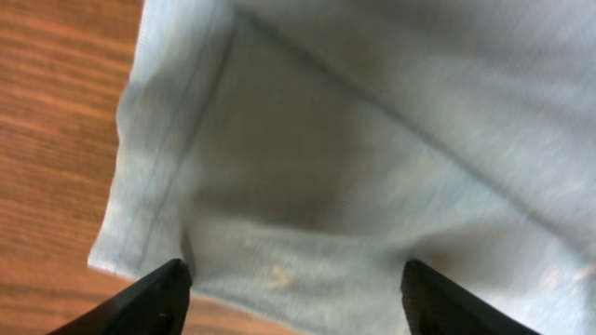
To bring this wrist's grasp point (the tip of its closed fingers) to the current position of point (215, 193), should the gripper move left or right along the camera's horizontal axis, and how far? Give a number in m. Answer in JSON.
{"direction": "left", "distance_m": 0.025}

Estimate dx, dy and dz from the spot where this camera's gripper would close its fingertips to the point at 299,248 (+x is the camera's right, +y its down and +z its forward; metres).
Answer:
(0.002, -0.008, 0.003)

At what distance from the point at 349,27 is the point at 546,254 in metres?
0.09

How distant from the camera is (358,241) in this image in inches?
3.76

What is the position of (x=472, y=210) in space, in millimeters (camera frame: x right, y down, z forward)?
(53, 13, 89)

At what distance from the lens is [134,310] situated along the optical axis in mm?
64

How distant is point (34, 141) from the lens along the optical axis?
9.3cm

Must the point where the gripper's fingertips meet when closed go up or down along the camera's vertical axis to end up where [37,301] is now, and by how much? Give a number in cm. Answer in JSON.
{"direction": "down", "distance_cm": 1.8}

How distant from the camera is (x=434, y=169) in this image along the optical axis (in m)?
0.09

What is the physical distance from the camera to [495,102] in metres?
0.08

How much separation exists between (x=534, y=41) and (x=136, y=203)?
0.12 m

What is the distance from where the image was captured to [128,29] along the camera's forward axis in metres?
0.08

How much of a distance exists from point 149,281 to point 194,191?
2.9 cm

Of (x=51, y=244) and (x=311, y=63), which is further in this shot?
(x=51, y=244)

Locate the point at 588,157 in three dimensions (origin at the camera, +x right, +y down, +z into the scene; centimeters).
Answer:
(8.0, -0.2, 8.2)

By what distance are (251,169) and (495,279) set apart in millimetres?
86

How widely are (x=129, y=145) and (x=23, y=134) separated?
34 millimetres

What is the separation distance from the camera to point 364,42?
76 mm

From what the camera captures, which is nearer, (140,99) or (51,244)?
(140,99)

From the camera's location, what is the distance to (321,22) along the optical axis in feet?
0.25

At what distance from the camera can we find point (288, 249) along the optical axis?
0.324 feet

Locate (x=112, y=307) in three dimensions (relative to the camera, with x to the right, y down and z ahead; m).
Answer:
(-0.038, 0.030, 0.062)

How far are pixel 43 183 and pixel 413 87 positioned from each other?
4.65 inches

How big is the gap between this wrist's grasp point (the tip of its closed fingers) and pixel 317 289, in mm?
14
